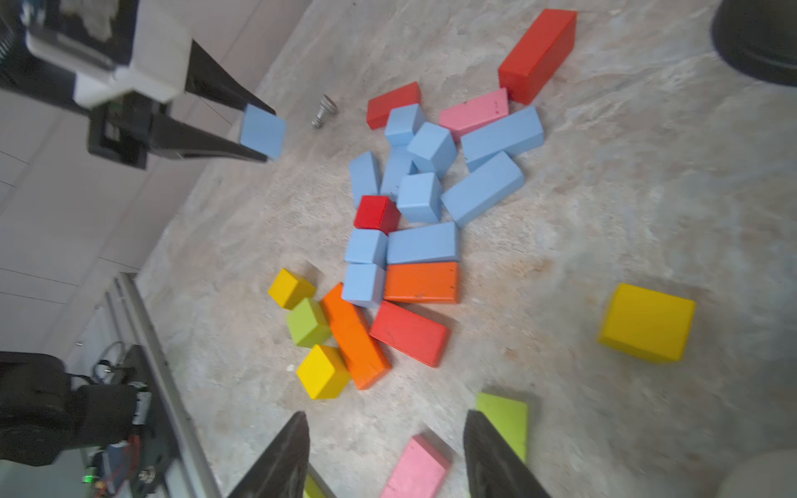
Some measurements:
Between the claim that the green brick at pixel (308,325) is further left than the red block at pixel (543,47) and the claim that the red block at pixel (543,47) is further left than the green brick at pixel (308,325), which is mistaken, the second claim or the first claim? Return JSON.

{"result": "the second claim"}

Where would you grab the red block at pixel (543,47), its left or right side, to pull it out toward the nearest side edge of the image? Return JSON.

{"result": "right"}

